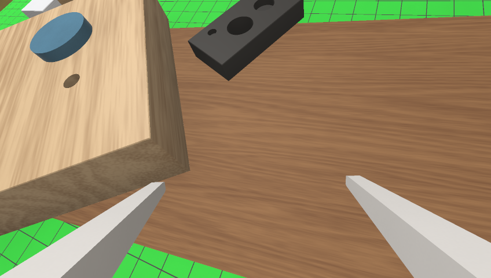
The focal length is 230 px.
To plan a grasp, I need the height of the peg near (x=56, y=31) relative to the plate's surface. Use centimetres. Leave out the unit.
0.9
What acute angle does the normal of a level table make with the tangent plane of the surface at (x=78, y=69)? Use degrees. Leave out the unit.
90
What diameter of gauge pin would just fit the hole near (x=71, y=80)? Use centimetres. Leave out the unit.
1.4
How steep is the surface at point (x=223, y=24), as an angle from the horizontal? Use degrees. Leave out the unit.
0
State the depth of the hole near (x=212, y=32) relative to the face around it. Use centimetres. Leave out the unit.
0.5
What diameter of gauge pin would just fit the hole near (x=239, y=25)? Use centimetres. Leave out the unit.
2.5
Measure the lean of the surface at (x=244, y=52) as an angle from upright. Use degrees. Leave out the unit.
0
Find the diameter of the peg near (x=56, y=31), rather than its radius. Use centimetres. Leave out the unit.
5.0
